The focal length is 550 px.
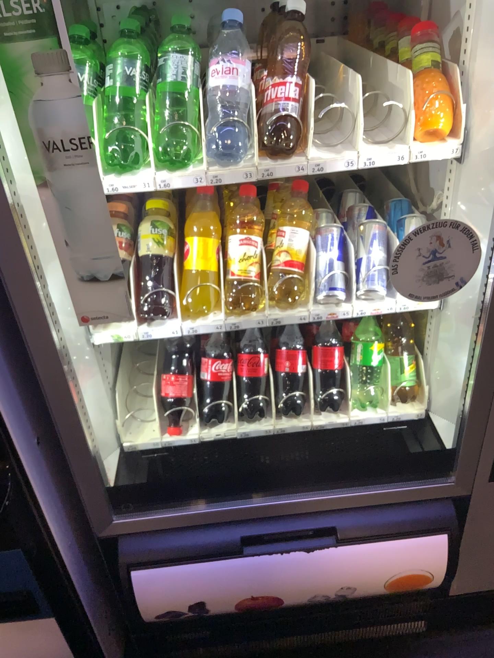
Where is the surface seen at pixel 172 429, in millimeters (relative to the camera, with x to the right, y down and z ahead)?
(-151, 221, 1133)

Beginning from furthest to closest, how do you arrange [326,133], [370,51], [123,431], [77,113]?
[123,431] → [370,51] → [326,133] → [77,113]

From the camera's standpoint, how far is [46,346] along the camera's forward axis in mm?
779

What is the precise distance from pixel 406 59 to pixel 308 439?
756 mm

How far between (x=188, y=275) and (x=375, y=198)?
0.54m

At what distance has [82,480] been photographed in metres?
0.93

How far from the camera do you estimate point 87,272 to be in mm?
758

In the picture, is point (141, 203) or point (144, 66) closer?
point (144, 66)

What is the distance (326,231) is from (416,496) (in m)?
0.52

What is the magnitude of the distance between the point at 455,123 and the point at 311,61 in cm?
30

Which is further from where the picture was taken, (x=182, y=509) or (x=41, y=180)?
(x=182, y=509)

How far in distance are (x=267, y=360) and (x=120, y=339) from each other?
12.0 inches

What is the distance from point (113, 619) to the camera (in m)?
1.25

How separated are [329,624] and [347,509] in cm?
45

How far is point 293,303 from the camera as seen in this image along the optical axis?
1.03 m

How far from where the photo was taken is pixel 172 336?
107 cm

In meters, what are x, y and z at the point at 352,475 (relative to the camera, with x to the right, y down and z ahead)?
(0.20, 0.28, 1.01)

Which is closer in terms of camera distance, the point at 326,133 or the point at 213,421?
the point at 326,133

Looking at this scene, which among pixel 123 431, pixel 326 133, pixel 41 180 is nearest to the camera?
pixel 41 180

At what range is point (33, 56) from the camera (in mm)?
615

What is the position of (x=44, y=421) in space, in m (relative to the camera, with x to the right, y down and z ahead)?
(-0.34, 0.17, 0.94)

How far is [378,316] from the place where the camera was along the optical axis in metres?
1.18

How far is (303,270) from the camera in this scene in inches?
40.4
